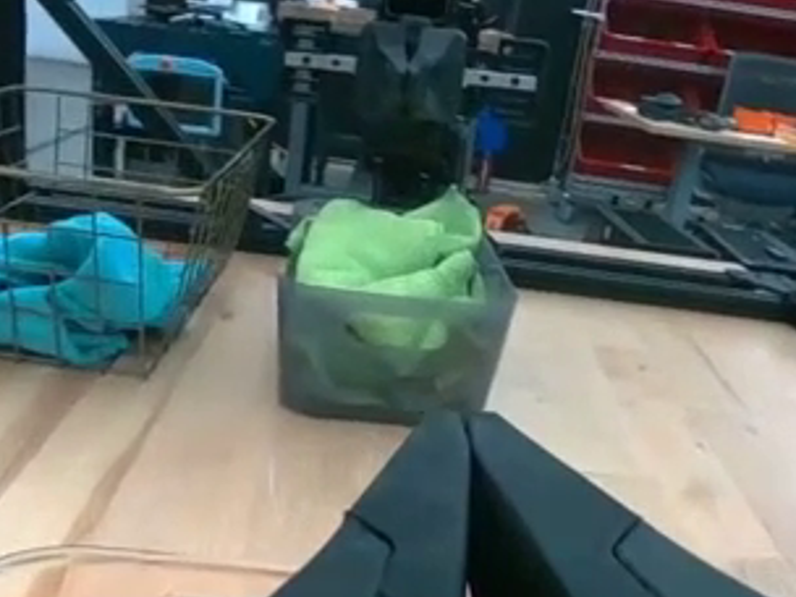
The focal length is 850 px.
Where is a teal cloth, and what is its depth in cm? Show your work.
Pixel: (53, 291)
Edge pixels: (35, 353), (61, 222)
Apparent size = sqrt((61 - 35)**2 + (353 - 222)**2) = 134 px
Physical size ~ 8.0 cm
Distance from the camera = focal length * physical size / apparent size = 850 * 8.0 / 134 = 50.7 cm
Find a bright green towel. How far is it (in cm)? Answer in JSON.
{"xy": [373, 252], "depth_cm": 53.0}
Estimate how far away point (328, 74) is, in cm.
58.7
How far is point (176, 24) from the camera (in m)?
2.64
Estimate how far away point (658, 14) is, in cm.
383.0
